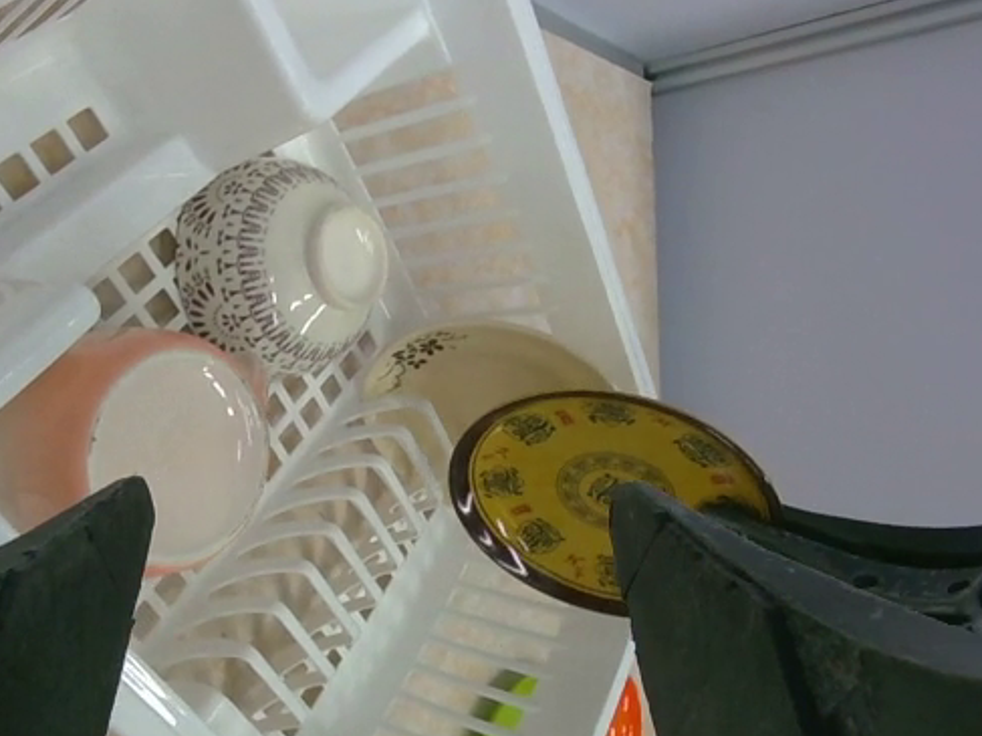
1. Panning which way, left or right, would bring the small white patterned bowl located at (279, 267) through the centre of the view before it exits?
Left
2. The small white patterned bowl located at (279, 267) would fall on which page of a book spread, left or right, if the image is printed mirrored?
Right
